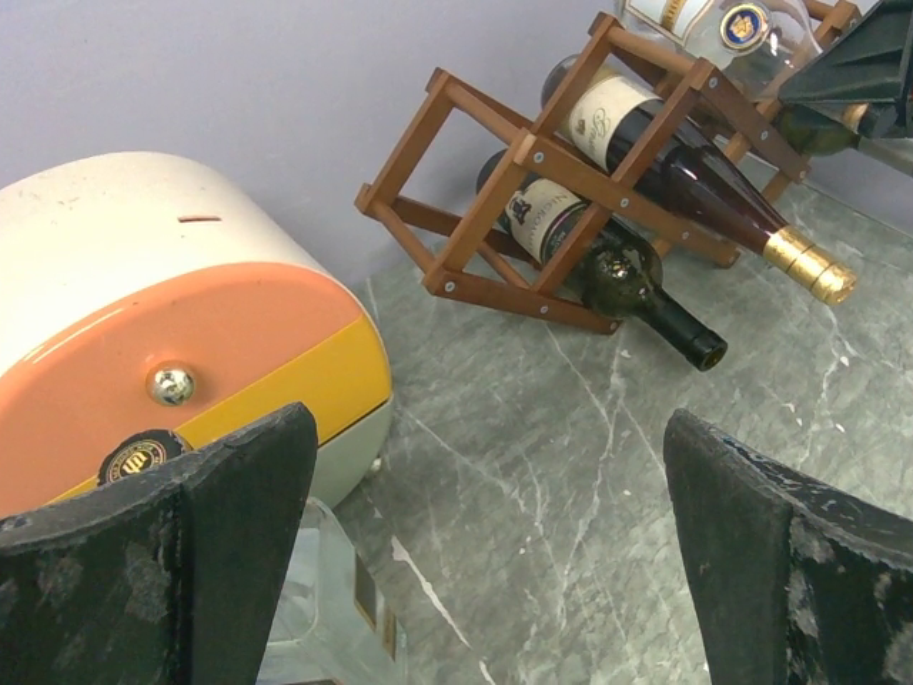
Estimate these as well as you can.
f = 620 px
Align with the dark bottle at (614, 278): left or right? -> Right
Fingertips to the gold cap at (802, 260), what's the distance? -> 36.3 cm
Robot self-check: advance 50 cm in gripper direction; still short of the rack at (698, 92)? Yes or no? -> No
